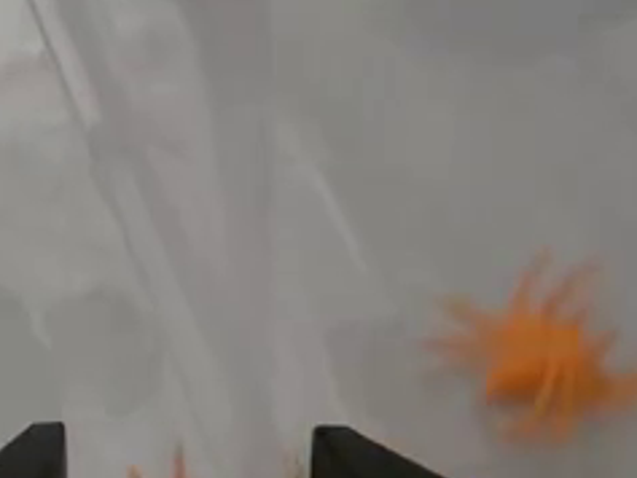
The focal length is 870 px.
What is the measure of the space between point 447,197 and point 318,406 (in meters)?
0.047

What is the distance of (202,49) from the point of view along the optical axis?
0.184 m

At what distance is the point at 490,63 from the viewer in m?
0.182

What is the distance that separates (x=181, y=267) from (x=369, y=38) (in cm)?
6.8

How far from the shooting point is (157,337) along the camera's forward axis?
13.8cm

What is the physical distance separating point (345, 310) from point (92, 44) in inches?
3.34

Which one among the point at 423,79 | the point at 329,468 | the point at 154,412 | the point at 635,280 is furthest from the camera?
the point at 423,79

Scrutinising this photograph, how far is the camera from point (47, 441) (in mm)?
94

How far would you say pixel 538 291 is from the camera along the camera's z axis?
5.82 inches

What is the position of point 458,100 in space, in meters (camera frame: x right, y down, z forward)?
(0.025, -0.025, 0.175)

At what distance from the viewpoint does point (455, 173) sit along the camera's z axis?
16.4 centimetres

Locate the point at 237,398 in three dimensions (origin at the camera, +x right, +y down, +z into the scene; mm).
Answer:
(-12, 24, 132)

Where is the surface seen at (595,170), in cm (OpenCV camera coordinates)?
(4.6, -1.1, 16.5)

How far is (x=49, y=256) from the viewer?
0.148m

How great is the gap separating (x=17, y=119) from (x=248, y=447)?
85mm

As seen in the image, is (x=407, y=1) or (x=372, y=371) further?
(x=407, y=1)

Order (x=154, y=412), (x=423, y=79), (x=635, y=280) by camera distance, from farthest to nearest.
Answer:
(x=423, y=79), (x=635, y=280), (x=154, y=412)

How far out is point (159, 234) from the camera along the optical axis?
152mm

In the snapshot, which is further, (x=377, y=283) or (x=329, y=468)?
(x=377, y=283)

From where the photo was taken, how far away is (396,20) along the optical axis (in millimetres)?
190

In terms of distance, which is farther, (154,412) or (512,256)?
(512,256)

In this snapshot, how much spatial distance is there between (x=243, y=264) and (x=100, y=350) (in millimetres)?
29

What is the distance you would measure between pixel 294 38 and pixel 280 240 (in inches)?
2.11
